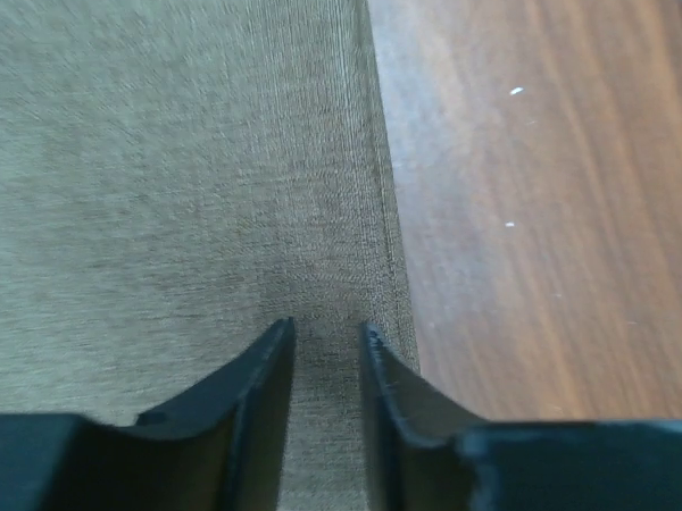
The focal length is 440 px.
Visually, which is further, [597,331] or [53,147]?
[597,331]

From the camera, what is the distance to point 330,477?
169 millimetres

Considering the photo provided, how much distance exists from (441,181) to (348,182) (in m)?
0.035

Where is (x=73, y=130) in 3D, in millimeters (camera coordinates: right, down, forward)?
(-92, -43, 153)

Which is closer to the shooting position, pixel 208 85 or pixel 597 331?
pixel 208 85

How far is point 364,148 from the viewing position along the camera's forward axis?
6.28 inches

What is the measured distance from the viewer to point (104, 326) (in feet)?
0.532

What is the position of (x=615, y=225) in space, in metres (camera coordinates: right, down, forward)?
(0.109, -0.012, 0.172)

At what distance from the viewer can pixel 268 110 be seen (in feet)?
0.513

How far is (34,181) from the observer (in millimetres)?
155

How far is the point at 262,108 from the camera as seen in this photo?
156 millimetres

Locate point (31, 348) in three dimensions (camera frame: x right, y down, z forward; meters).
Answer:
(-0.113, 0.034, 0.161)

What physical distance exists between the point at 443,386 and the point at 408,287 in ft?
0.142

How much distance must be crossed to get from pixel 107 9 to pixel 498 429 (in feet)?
0.577

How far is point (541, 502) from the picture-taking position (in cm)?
3.0

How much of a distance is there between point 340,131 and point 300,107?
16 mm

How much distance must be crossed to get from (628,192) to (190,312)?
0.573 feet

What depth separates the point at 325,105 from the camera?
157 millimetres

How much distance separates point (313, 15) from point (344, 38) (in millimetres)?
13

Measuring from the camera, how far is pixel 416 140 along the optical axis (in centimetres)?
16.3
